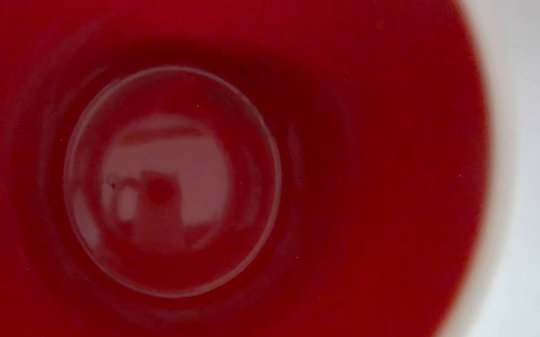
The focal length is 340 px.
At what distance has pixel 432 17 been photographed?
0.194 feet

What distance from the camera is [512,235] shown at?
0.180 m

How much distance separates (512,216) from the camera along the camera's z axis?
7.11 inches

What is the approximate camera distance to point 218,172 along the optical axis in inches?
4.79

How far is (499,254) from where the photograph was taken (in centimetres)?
17.7

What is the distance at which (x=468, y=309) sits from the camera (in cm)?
5.3
